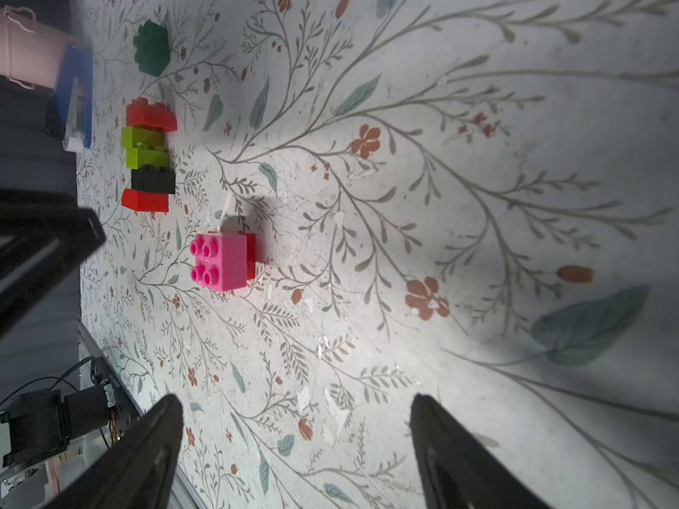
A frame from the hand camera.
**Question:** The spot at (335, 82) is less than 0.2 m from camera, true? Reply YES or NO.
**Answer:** YES

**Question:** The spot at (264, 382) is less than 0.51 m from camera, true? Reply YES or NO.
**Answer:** YES

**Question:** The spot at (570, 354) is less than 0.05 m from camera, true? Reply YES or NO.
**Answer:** NO

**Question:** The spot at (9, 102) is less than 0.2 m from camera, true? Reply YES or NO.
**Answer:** NO

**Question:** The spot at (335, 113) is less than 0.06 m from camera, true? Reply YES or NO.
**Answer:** NO

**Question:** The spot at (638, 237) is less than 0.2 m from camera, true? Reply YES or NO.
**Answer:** YES

